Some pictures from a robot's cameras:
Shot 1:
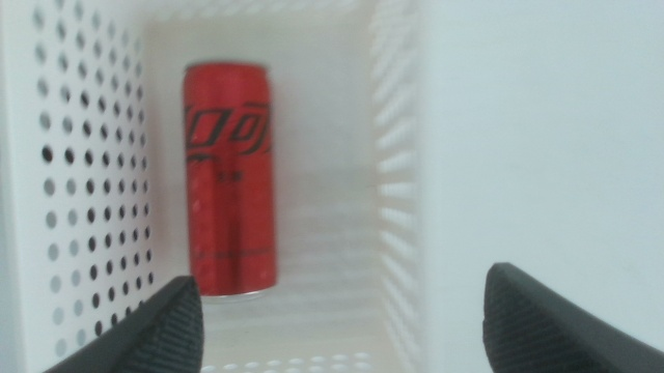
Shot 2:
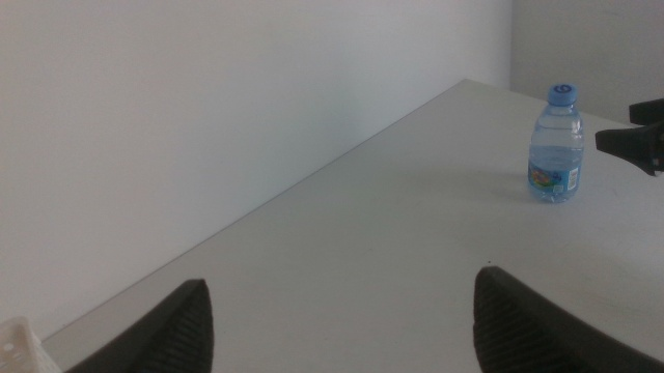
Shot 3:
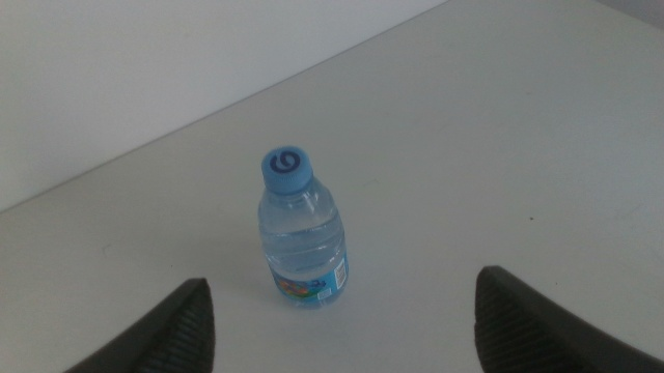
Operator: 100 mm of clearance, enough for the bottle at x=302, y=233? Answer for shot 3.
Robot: Yes
